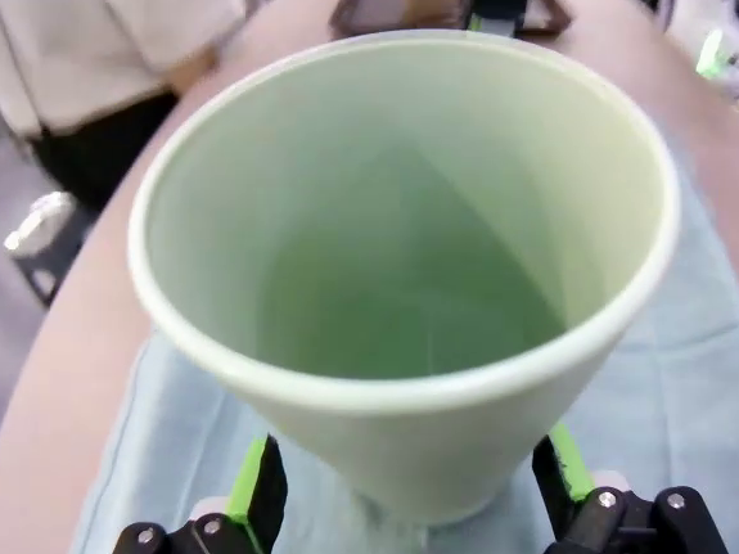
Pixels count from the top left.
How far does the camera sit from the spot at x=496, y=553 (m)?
Maybe 0.16 m.

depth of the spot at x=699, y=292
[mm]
It's 205 mm away.

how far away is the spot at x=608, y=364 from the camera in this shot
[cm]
I'd estimate 20 cm.

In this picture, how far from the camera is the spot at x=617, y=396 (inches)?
It's roughly 7 in from the lens.

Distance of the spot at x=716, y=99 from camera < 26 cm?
No

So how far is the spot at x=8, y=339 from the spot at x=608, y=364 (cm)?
179 cm

